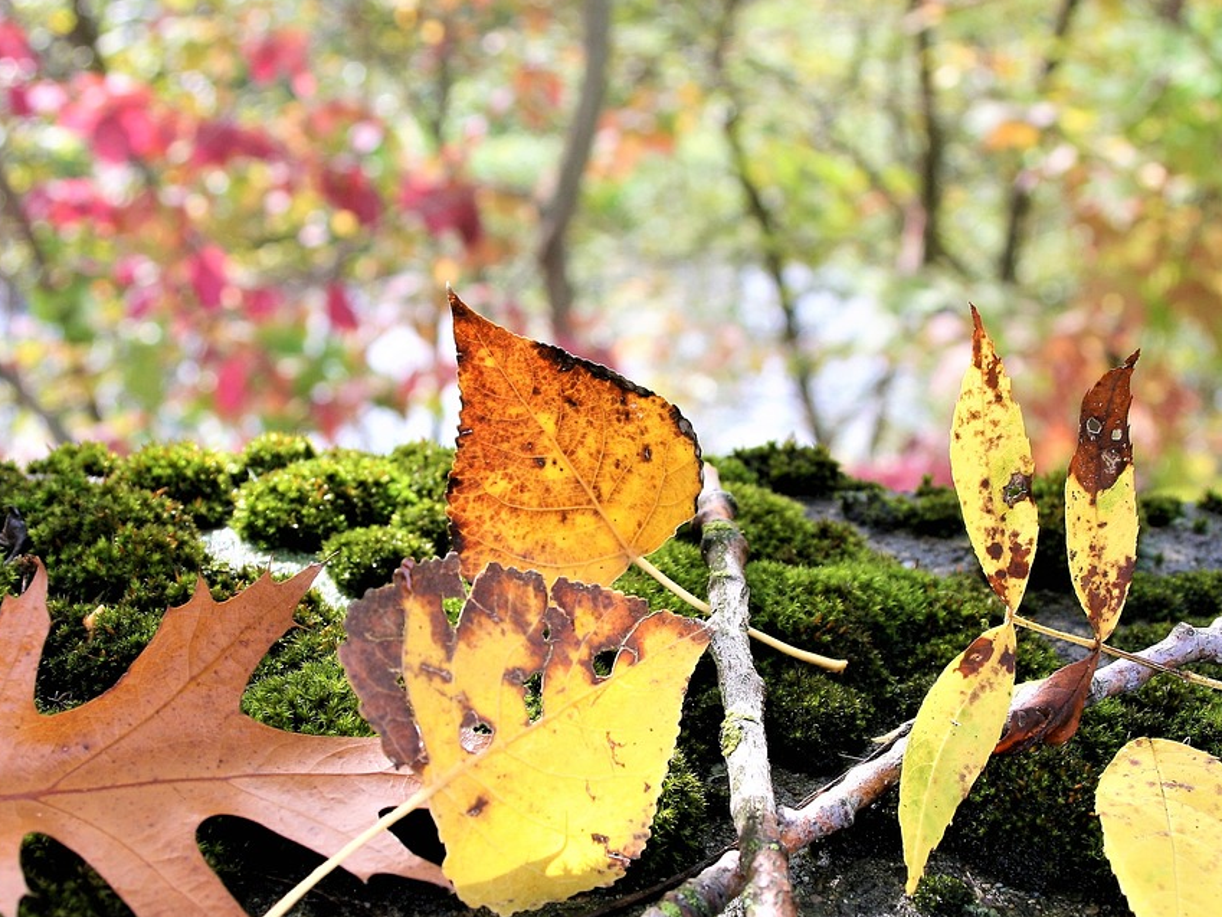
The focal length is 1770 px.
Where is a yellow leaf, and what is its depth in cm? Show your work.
Location: (494, 726)
Opposite edges: (405, 566), (631, 858)
Size in the image = sqrt((631 - 405)^2 + (858 - 566)^2) = 369 px
True size ≈ 6.8 cm
Depth = focal length * true size / size in the image = 1770 * 6.8 / 369 = 32.6 cm
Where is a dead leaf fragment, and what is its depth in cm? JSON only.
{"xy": [134, 772], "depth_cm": 33.7}
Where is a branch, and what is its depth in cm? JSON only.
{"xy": [752, 805], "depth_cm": 34.5}
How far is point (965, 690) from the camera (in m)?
0.336
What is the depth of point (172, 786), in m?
0.337
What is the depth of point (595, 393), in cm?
36.7
